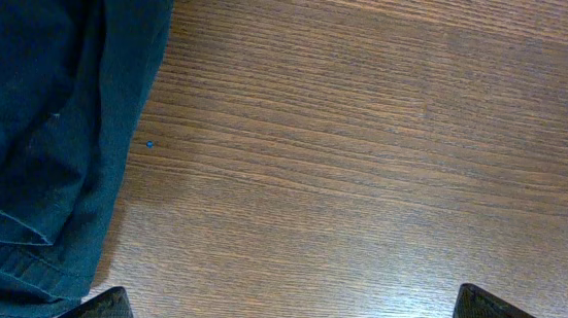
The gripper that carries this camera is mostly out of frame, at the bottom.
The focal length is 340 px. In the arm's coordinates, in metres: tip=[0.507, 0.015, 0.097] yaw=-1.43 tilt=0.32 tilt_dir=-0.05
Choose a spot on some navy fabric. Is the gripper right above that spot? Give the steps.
Navy fabric: at (37, 134)
Where the gripper would land: (283, 218)
Gap right in the image ≈ -0.101 m
Gap up in the image ≈ 0.048 m
Image right, in the arm's axes = (cos(yaw), sin(yaw)) = (cos(-1.43), sin(-1.43)) = (0.140, -0.990)
Image up, in the arm's axes = (-sin(yaw), cos(yaw)) = (0.990, 0.140)
Move = gap right × image right + gap up × image up = -0.101 × (0.140, -0.990) + 0.048 × (0.990, 0.140) = (0.033, 0.107) m
Target = tip + move = (0.507, 0.015) + (0.033, 0.107) = (0.540, 0.122) m
Distance to move = √(0.033² + 0.107²) = 0.112 m
Lined up (within 0.02 m)? 0.112 ≥ 0.02, so no
